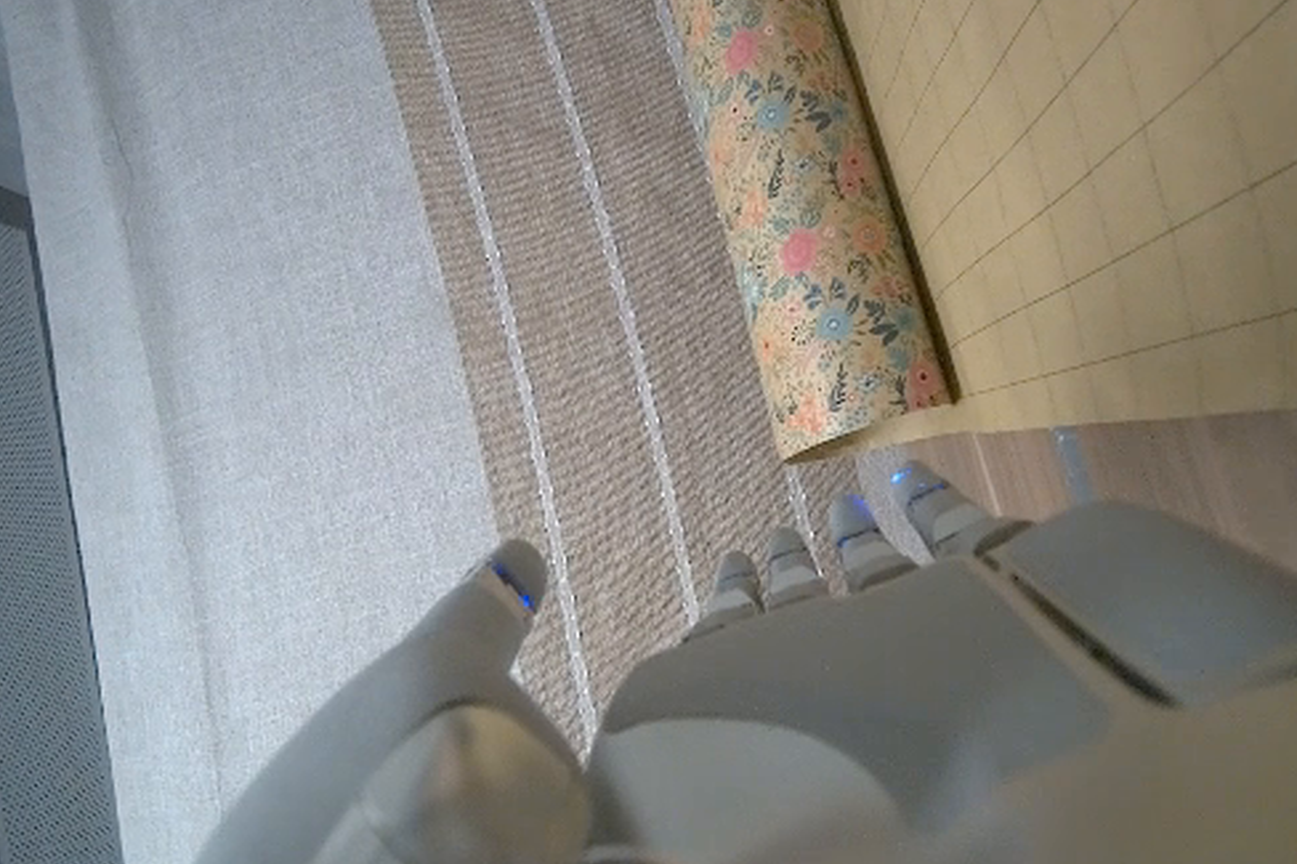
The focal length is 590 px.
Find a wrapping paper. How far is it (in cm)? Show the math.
Location: (843, 346)
Opposite edges: (720, 213), (880, 172)
Size in pixels = √((880 - 720)² + (213 - 172)²) = 165 px
True size ≈ 9.8 cm
Depth = focal length · true size / size in pixels = 590 · 9.8 / 165 = 35.0 cm
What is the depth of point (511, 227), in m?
0.561
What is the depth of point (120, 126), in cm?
63.9
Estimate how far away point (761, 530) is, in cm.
50.9
